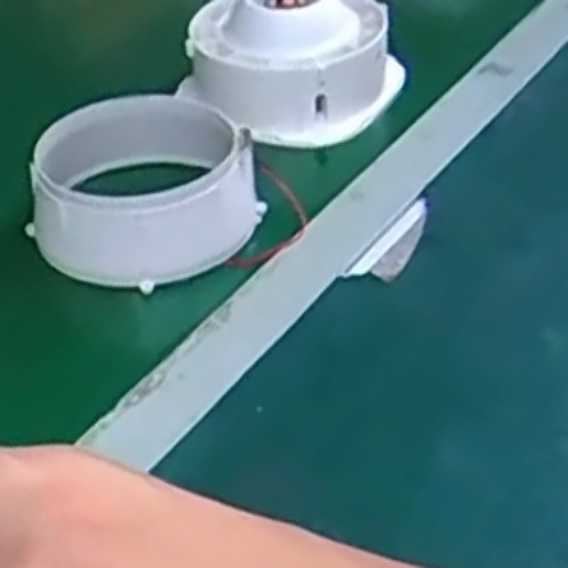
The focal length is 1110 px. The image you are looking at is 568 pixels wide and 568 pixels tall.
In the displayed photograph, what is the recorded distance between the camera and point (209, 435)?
0.50 metres

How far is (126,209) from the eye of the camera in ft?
1.87

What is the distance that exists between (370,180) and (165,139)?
12.1cm

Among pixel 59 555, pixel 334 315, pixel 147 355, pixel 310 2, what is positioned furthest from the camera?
pixel 310 2

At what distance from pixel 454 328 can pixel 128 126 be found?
232 millimetres

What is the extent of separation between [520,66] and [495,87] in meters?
0.02

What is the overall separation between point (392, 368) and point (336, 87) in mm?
240

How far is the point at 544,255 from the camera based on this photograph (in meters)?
0.57

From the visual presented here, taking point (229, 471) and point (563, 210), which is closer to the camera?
point (229, 471)

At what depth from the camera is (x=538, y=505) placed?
17.88 inches

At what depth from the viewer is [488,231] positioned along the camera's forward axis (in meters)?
0.59

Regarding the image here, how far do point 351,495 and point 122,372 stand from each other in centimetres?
21.7

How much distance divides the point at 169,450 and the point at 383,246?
182 mm

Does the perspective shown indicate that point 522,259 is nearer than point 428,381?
No

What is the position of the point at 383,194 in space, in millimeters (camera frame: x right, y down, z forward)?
(56, -51, 638)

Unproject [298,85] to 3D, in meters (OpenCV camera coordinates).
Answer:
(0.009, -0.122, 0.692)

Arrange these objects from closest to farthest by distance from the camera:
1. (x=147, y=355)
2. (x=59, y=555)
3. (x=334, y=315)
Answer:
(x=59, y=555) < (x=334, y=315) < (x=147, y=355)

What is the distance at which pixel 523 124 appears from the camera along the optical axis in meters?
0.68

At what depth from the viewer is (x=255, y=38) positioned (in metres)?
0.70

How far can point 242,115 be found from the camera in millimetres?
736

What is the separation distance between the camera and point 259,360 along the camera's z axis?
0.52 metres

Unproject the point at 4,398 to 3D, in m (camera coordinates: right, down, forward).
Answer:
(-0.171, 0.070, 0.667)
